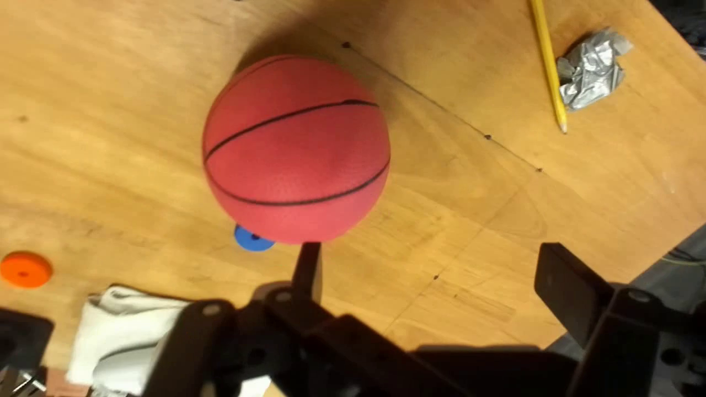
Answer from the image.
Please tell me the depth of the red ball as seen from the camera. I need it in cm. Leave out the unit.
20.6
